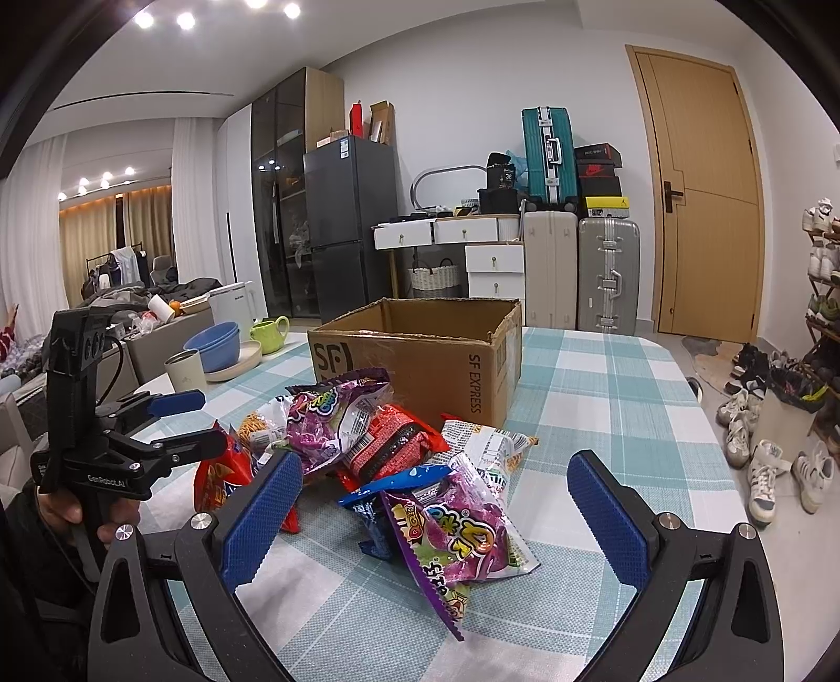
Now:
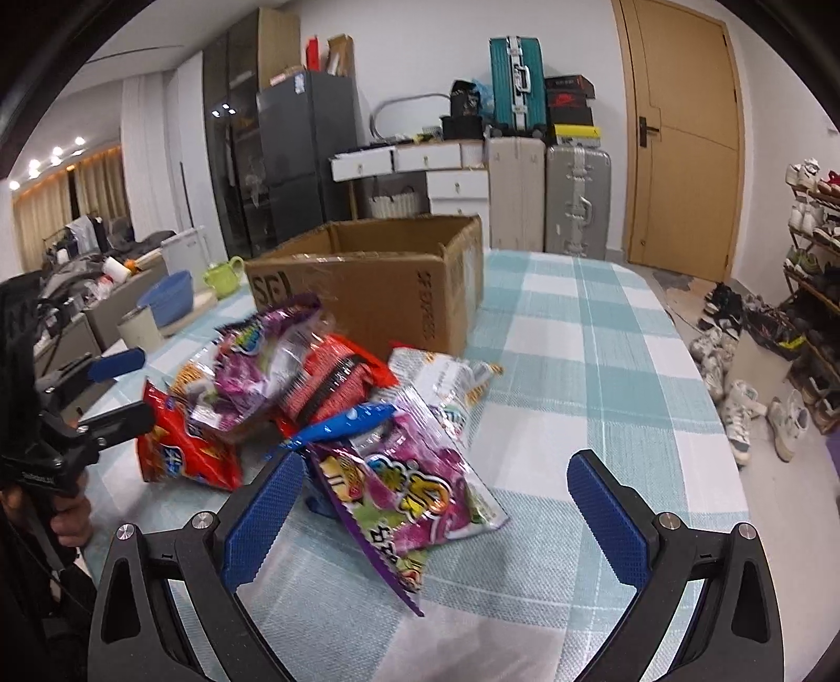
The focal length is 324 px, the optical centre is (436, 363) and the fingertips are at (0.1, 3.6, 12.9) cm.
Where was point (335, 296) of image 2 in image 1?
[393, 370]
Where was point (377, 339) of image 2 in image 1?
[430, 410]
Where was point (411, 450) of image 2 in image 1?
[464, 501]
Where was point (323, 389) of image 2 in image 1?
[385, 449]
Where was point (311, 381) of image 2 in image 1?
[374, 442]
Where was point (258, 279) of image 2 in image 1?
[320, 346]
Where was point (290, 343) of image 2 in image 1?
[358, 409]
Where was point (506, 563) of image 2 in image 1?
[536, 601]
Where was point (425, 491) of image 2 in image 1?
[474, 535]
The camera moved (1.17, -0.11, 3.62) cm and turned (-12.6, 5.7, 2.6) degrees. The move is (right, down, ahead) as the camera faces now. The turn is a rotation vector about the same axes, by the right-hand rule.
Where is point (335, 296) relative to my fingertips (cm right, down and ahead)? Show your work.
Same point in image 1: (393, 370)
Lens distortion: too large to triangulate
Depth by eye: about 24.1 cm
Right of the camera: about -7.9 cm
Down from the camera: about -5.3 cm
Offset = (right, down, depth) - fingertips = (-7.9, -5.3, 24.1) - (0.1, 3.6, 12.9) = (-8.0, -8.9, 11.2) cm
Would the fingertips close on that exact spot? no
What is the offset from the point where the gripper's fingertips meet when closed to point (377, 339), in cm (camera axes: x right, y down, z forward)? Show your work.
Same point in image 1: (430, 410)
Lens distortion: too large to triangulate
Depth by eye: about 25.3 cm
Right of the camera: about -4.7 cm
Down from the camera: about -2.0 cm
Offset = (right, down, depth) - fingertips = (-4.7, -2.0, 25.3) - (0.1, 3.6, 12.9) = (-4.8, -5.6, 12.4) cm
Would the fingertips close on that exact spot? no
